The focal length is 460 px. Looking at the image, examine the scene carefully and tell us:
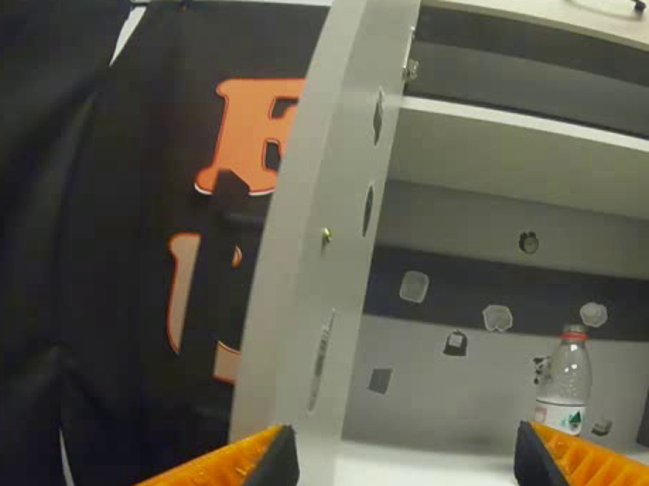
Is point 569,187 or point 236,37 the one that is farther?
point 236,37

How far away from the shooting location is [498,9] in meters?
0.424

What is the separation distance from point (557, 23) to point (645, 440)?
72.2 cm

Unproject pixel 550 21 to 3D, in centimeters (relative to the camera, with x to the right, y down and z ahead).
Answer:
(25.1, -29.1, 41.5)

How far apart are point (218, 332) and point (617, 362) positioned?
2.283 ft

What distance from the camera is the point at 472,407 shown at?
618mm

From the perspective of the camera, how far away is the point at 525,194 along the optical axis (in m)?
0.626

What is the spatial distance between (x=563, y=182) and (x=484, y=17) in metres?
0.274

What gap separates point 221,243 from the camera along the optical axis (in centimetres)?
84.5

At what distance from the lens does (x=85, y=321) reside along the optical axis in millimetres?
791

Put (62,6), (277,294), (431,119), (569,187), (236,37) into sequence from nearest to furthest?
1. (277,294)
2. (431,119)
3. (569,187)
4. (62,6)
5. (236,37)

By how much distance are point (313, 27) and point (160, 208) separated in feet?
1.842

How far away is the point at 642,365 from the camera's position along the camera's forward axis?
1.900 ft

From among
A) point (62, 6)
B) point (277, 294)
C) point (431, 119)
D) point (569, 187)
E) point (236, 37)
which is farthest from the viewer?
point (236, 37)

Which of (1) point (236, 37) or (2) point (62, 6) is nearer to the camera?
(2) point (62, 6)

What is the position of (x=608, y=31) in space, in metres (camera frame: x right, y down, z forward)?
(0.323, -0.281, 0.398)

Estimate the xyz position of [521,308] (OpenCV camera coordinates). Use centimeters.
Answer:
(29.0, 11.7, 62.7)

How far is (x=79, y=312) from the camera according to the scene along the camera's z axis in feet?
2.583

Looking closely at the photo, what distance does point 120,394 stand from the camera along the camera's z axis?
2.655ft

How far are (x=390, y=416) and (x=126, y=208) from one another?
2.176 ft

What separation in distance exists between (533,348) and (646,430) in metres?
0.271

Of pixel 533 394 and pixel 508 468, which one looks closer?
pixel 508 468

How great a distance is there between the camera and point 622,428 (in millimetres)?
572
